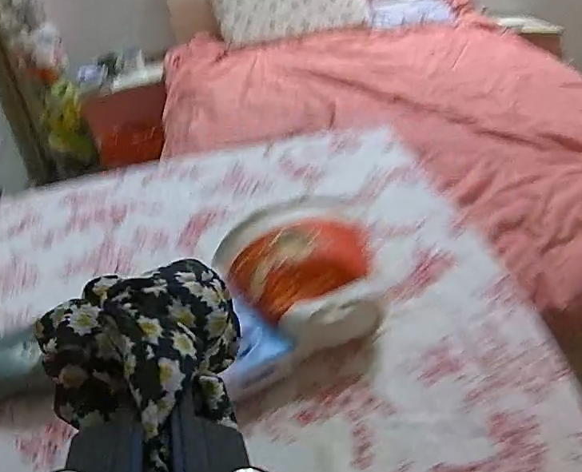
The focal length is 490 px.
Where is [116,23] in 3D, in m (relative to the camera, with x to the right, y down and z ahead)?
(-0.783, -1.047, 2.113)

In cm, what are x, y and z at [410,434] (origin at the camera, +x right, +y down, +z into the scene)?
(5.8, 8.6, 20.6)

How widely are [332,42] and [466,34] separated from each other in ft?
1.87

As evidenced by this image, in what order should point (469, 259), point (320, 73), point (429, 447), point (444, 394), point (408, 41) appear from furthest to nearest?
1. point (408, 41)
2. point (320, 73)
3. point (469, 259)
4. point (444, 394)
5. point (429, 447)

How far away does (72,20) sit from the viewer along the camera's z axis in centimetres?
205.9

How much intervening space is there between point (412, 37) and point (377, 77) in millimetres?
507

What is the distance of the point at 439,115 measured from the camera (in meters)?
1.20

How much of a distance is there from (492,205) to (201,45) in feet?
5.19

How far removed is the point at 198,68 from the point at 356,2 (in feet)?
2.60

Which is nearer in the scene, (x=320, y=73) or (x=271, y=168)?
(x=271, y=168)

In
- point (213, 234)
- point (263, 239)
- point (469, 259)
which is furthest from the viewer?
point (213, 234)

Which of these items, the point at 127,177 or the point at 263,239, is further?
the point at 127,177

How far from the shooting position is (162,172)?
464mm

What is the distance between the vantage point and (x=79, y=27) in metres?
2.09

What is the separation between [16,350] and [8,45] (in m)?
2.29

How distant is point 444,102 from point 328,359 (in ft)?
3.87

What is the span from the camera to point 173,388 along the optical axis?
0.378 feet

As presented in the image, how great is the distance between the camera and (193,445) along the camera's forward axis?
0.310 ft

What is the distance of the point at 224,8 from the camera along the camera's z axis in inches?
76.99

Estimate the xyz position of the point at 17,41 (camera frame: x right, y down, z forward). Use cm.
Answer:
(-120.3, -94.6, 189.9)

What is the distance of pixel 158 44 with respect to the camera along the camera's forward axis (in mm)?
2209

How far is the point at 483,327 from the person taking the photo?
0.26 m

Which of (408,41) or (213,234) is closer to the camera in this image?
(213,234)
